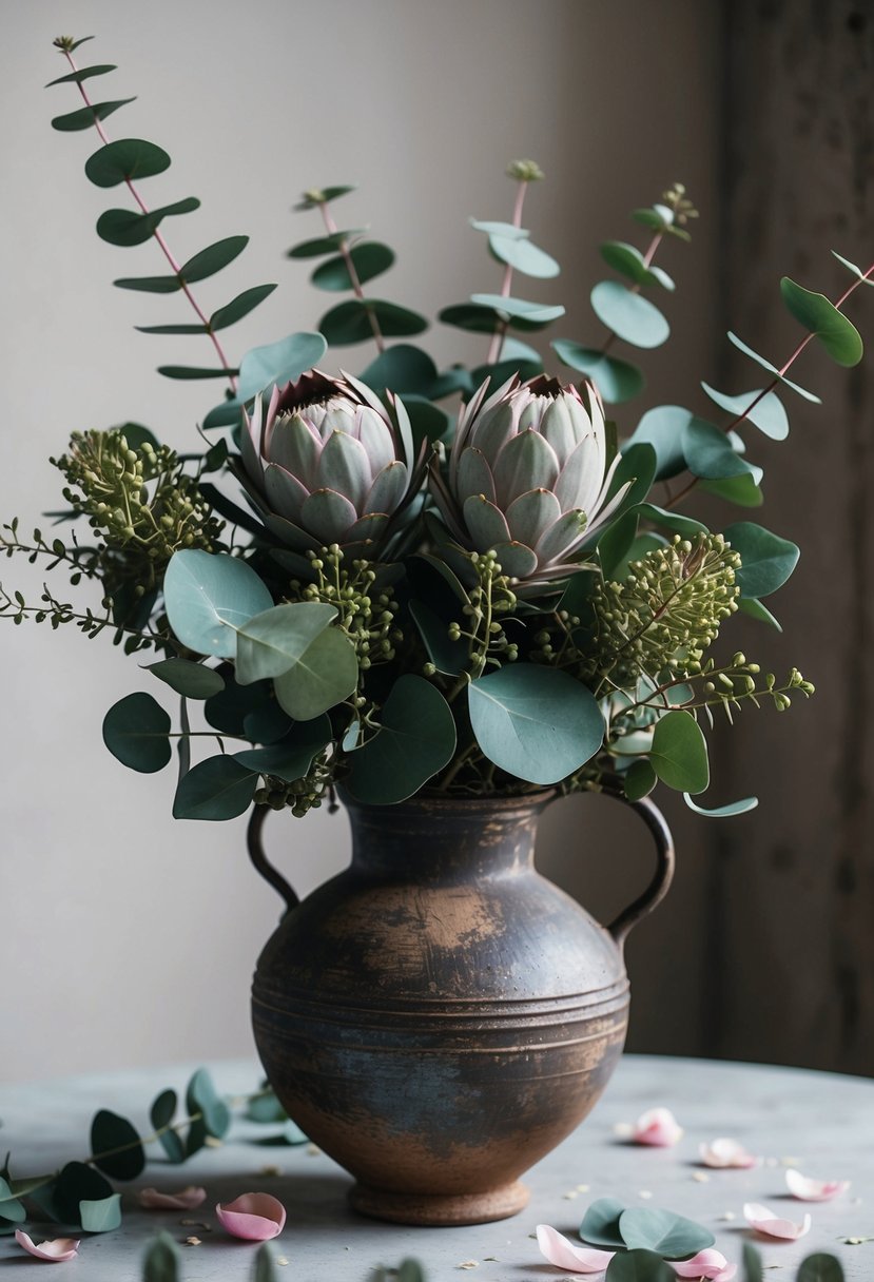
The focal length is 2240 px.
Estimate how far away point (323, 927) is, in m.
1.302
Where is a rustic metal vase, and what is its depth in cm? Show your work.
Position in the image: (441, 1004)
Edges: (399, 1220), (487, 800)
Apparent size = sqrt((487 - 399)^2 + (1220 - 800)^2) = 429 px
True size: about 24.6 cm
Depth = focal length * true size / apparent size = 2240 * 24.6 / 429 = 128.4 cm
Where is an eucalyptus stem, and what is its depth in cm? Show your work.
Position in the image: (159, 238)
Edges: (64, 49), (236, 390)
Apparent size = sqrt((236 - 64)^2 + (390 - 49)^2) = 382 px
True size: about 23.5 cm
Depth = focal length * true size / apparent size = 2240 * 23.5 / 382 = 137.8 cm
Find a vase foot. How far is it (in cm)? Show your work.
Position in the image: (440, 1205)
Edges: (352, 1205), (527, 1204)
Apparent size = sqrt((527 - 352)^2 + (1205 - 1204)^2) = 175 px
True size: about 10.3 cm
Depth = focal length * true size / apparent size = 2240 * 10.3 / 175 = 131.8 cm
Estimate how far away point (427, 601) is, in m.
1.302
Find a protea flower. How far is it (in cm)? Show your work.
Position in the image: (529, 477)
Edges: (511, 575), (545, 377)
Apparent size = sqrt((545 - 511)^2 + (575 - 377)^2) = 201 px
True size: about 11.0 cm
Depth = focal length * true size / apparent size = 2240 * 11.0 / 201 = 122.6 cm
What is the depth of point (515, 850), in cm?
133.6
